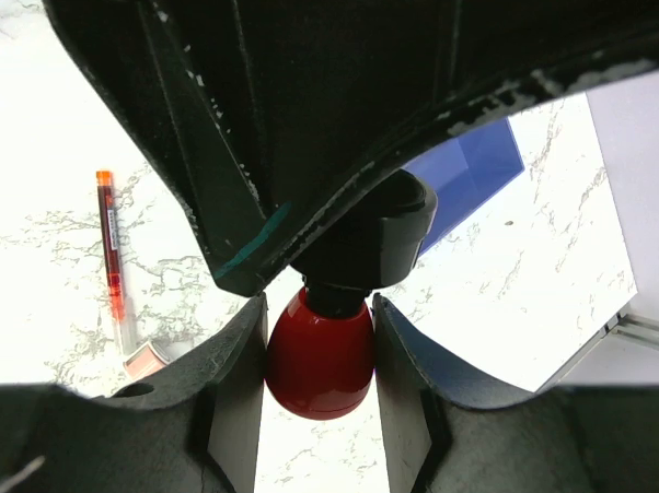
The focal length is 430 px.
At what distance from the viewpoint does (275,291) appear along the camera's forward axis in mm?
381

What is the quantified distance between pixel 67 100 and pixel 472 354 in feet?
1.513

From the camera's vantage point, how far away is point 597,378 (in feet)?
1.976

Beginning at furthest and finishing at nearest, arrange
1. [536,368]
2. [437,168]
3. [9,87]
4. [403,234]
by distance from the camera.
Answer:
[536,368]
[437,168]
[9,87]
[403,234]

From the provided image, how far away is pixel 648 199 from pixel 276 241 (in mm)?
597

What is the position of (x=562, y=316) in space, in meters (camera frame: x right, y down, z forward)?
(0.301, 0.090, 0.551)

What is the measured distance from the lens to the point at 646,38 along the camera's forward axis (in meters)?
0.037

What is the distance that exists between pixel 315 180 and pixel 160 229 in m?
0.290

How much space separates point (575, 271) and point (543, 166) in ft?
0.492

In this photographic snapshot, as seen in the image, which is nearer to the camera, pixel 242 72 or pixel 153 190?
pixel 242 72

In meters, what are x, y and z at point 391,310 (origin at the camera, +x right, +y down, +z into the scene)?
(0.018, 0.019, 0.127)

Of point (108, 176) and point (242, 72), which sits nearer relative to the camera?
point (242, 72)

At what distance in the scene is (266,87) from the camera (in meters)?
0.070

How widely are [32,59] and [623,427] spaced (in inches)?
14.52

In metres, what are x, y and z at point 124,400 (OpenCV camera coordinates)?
(-0.031, 0.023, 0.063)

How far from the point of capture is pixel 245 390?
9.9 centimetres

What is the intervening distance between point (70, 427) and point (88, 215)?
1.045 feet

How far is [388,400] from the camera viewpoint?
11.0 centimetres

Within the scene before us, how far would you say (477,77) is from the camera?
0.157ft

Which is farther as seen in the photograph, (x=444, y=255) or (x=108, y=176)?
(x=444, y=255)

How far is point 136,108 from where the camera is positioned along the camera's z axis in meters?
0.079

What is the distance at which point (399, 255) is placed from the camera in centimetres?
10.4

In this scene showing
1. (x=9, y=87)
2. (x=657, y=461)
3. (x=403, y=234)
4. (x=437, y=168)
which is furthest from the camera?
(x=437, y=168)
